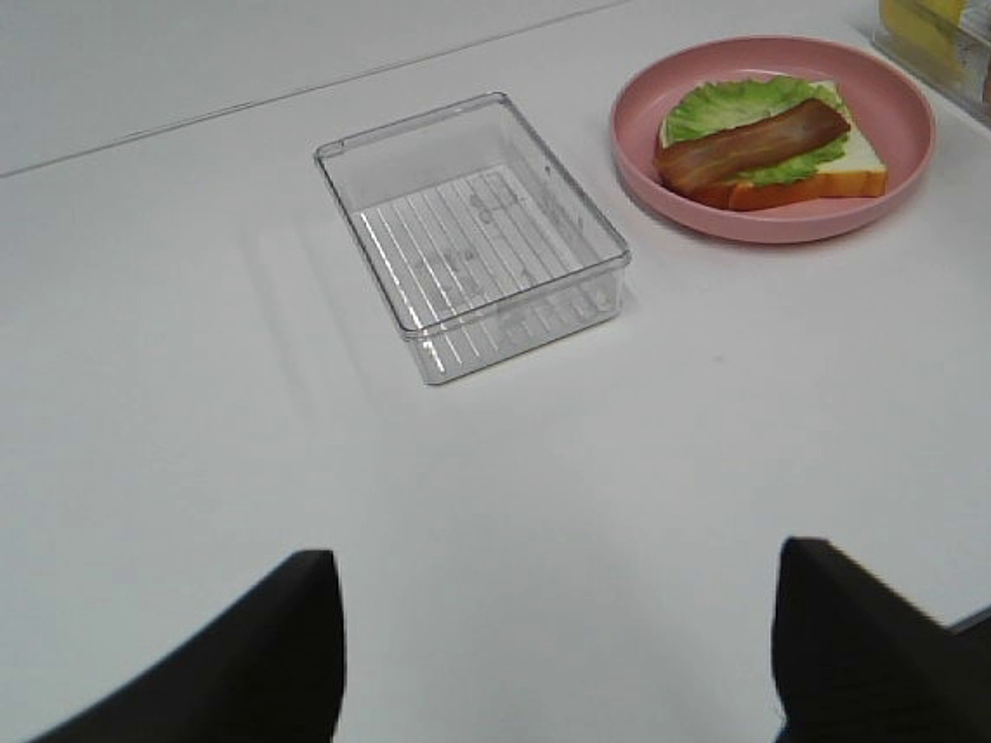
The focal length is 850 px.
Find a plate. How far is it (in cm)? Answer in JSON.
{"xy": [892, 113], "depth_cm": 58.5}
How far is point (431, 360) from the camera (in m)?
0.464
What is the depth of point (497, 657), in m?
0.372
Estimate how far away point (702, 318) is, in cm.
49.7
